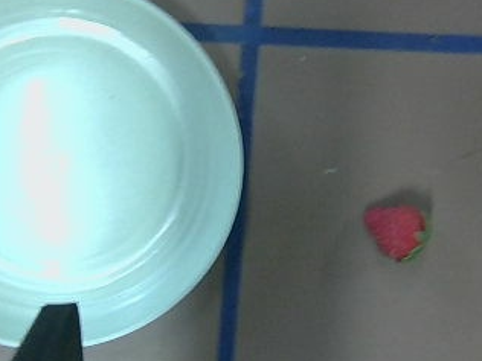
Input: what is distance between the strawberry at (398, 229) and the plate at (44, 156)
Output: about 196 mm
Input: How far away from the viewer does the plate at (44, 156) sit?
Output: about 384 mm
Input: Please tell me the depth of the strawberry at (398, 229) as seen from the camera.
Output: about 392 mm
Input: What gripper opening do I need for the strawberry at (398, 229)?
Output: about 31 mm
